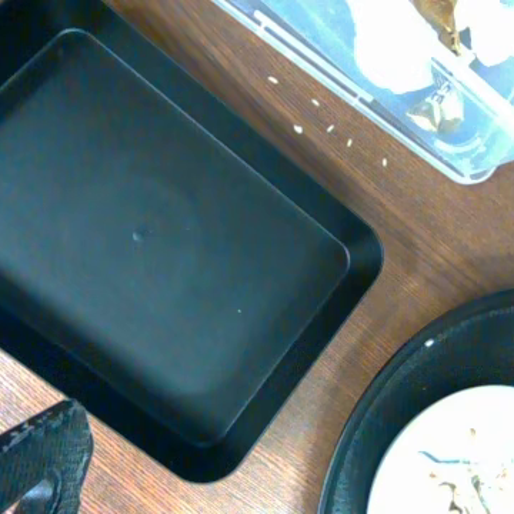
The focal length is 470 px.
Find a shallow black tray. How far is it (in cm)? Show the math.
Pixel: (83, 207)
Edge pixels: (9, 352), (202, 88)
Size in the image = √((202 - 9)² + (352 - 88)²) = 327 px
Physical size ≈ 19.5 cm
Distance = focal length · physical size / size in the image = 470 · 19.5 / 327 = 28.0 cm
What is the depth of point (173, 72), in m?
0.29
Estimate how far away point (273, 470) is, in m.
0.31
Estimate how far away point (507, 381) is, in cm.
35.3
